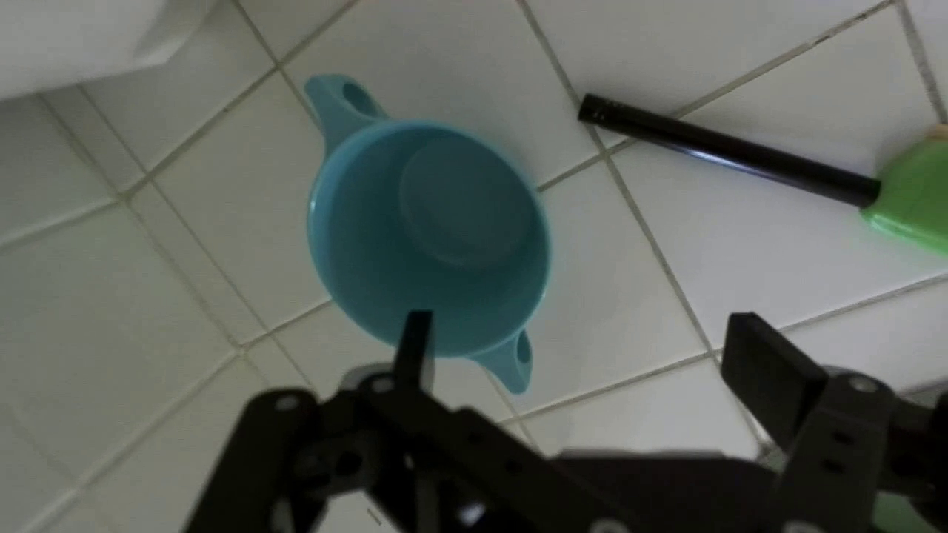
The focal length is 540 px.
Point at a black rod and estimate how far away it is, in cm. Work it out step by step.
Pixel: (818, 178)
Edge pixels: (580, 106), (877, 196)
Apparent span = √((877 - 580)² + (196 - 106)²) = 310 px
Actual span ≈ 11.7 cm
Depth = focal length × actual span / apparent span = 540 × 11.7 / 310 = 20.4 cm
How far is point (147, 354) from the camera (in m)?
0.30
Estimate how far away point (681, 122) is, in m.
0.21
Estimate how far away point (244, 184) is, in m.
0.29
